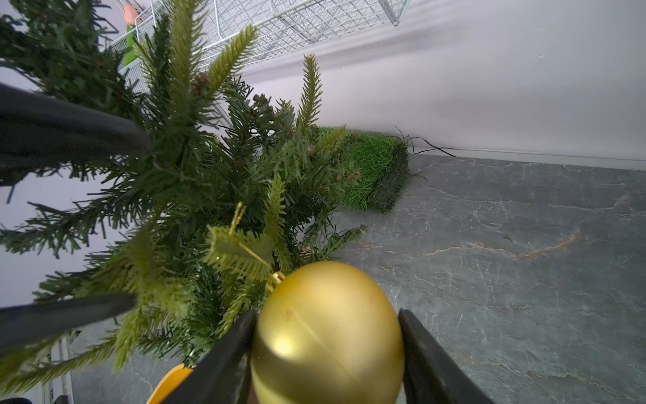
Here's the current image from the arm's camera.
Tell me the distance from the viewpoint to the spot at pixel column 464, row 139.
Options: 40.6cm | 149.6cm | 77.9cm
40.6cm
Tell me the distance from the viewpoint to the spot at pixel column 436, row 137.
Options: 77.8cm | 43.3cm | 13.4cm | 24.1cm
43.3cm
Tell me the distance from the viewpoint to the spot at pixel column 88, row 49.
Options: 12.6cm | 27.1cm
12.6cm
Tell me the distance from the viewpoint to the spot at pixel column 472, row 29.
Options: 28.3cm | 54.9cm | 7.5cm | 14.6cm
28.3cm
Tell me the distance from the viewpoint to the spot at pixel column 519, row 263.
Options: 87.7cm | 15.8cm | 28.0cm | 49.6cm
28.0cm
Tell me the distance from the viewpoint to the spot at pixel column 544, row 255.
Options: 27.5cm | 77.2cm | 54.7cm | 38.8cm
27.5cm
